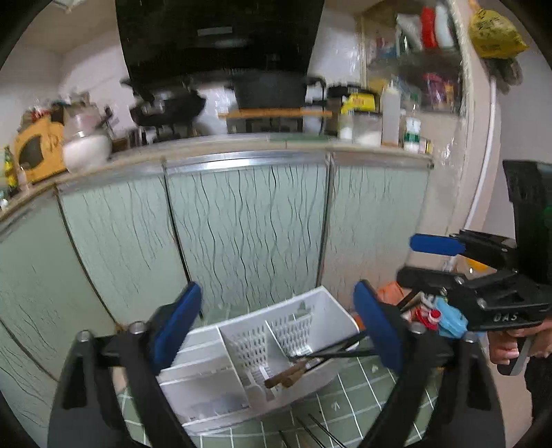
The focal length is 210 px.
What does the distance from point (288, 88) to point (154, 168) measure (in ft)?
1.708

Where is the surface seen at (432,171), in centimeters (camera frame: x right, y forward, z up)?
(58.3, 61.3, 21.5)

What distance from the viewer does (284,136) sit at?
587mm

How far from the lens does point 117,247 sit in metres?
0.545

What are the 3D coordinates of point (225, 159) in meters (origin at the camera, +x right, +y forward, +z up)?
(-0.128, 0.503, 0.176)

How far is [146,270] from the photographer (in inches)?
23.70

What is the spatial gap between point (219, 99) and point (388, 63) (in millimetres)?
879

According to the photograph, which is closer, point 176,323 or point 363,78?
point 176,323

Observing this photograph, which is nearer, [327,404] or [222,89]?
[327,404]

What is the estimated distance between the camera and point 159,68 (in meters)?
0.662

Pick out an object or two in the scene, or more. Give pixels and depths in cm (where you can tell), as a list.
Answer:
- green mat (362, 396): 25.0 cm
- white utensil caddy (242, 362): 25.6 cm
- brown-handled utensil (284, 375)
- black range hood (221, 34)

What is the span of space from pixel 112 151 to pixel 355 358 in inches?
35.96

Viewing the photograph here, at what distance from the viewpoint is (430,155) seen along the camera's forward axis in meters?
0.596

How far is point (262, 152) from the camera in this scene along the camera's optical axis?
20.12 inches

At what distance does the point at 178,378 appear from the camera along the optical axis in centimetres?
14.1

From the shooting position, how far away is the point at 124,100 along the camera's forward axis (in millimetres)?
756

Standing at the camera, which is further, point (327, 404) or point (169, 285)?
point (169, 285)

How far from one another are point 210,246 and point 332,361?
0.498 metres
